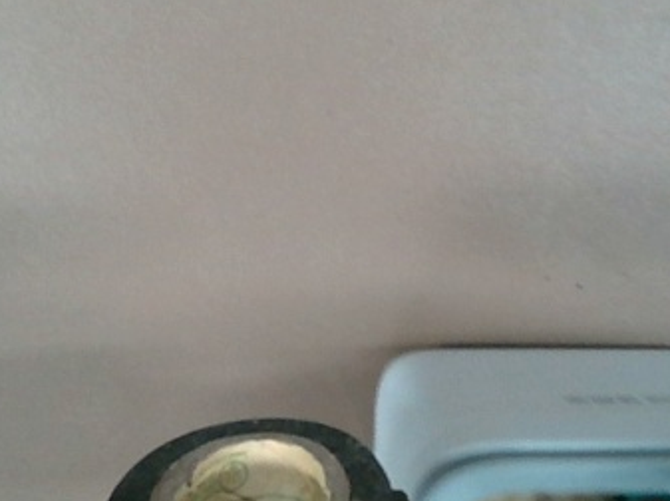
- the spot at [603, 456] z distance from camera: 170 mm
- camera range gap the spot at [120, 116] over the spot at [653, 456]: 104 mm
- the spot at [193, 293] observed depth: 283 mm
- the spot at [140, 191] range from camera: 278 mm
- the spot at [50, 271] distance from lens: 280 mm
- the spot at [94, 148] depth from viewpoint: 276 mm
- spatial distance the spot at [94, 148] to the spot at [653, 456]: 206 mm
